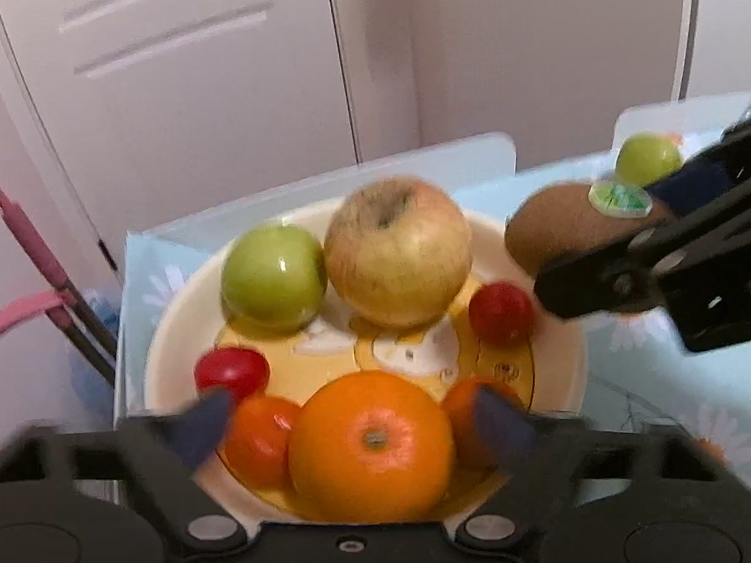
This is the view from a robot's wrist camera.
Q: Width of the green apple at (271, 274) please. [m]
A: about 0.051 m
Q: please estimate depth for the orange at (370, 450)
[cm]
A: about 14.0 cm
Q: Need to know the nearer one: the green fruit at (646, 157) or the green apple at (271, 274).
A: the green apple
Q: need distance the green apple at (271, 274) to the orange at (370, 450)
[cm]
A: about 10.6 cm
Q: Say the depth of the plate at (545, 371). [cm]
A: about 19.5 cm
